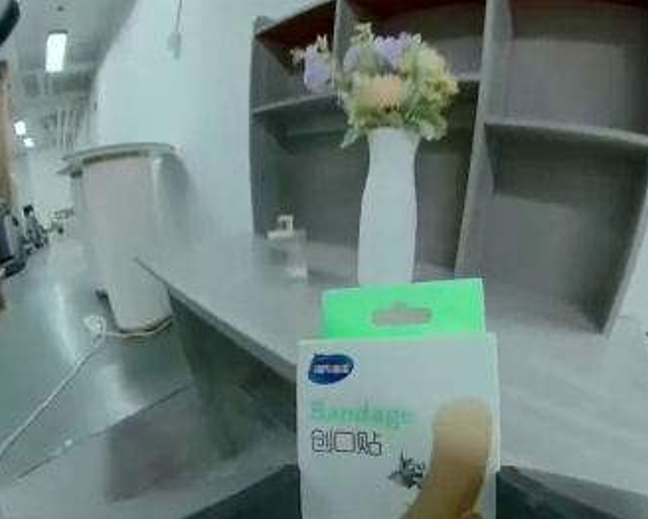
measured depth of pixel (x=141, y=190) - 1.219 metres
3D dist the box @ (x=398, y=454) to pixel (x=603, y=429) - 0.231 metres
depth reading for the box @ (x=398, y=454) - 0.073 metres
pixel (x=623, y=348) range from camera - 0.259 metres
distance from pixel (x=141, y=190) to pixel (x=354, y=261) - 1.058 metres
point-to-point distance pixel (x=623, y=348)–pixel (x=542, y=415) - 0.233 metres
